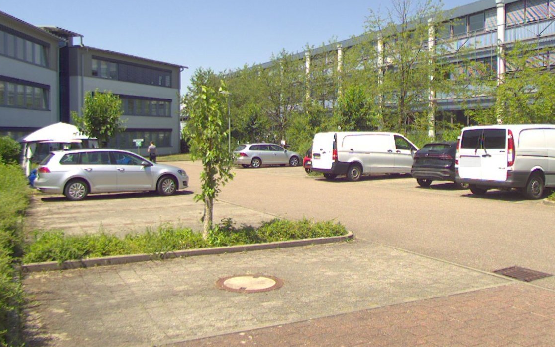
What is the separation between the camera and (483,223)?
9.09m

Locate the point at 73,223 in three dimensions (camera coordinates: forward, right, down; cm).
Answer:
(955, -391, 92)

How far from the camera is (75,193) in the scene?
14067 mm

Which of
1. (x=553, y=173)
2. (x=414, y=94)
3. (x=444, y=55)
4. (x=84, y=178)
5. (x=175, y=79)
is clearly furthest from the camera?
(x=175, y=79)

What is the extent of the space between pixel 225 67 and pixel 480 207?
42.1 m

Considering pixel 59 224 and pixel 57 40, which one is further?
pixel 57 40

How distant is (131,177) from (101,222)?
5.21 m

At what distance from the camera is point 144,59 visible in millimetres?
50524

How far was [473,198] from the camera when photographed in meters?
12.7

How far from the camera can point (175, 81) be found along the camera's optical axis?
2192 inches

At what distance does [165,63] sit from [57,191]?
139 ft

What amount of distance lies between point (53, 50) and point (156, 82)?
14540mm

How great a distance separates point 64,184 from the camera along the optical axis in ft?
46.0

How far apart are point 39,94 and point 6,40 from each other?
5.53 metres

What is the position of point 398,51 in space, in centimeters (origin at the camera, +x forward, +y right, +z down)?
(2681, 669, -652)

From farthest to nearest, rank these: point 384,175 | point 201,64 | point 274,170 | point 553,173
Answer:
point 201,64 → point 274,170 → point 384,175 → point 553,173

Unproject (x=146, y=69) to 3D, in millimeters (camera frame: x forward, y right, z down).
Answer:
(51111, -13732, -10611)

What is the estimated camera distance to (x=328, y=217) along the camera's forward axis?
10286 mm

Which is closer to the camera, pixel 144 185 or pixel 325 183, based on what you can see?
pixel 144 185

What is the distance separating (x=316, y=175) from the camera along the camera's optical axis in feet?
68.1

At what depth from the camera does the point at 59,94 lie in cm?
4281

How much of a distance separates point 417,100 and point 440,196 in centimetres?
2094
